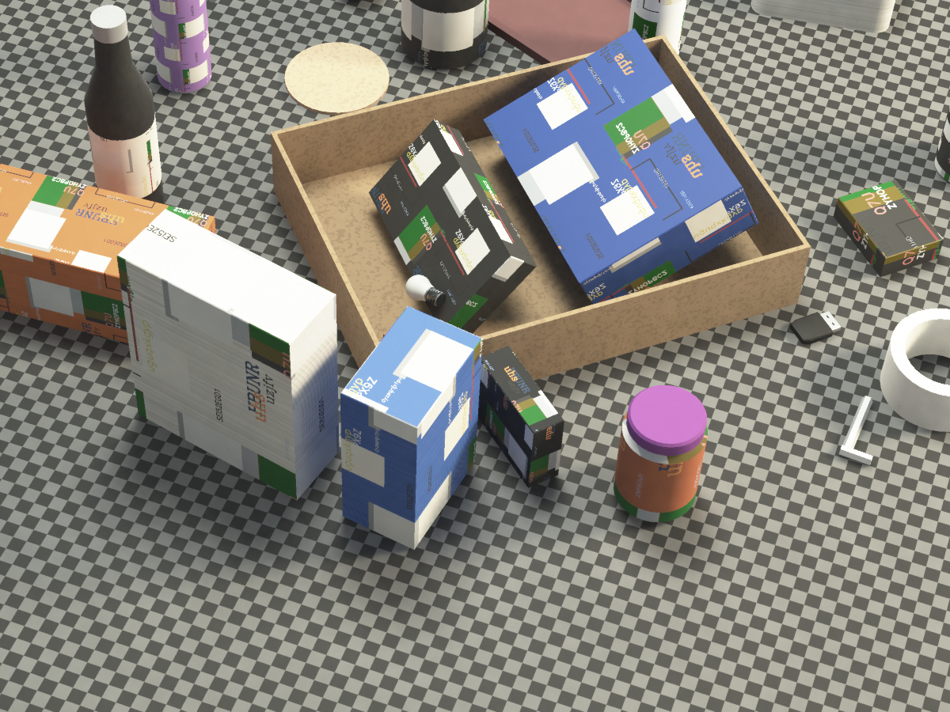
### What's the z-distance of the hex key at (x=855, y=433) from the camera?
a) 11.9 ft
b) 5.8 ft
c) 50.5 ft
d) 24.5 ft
b

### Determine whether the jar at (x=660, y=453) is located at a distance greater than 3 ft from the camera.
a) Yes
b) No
a

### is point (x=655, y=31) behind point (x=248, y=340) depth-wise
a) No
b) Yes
b

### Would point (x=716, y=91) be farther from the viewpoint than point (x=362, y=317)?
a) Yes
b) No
a

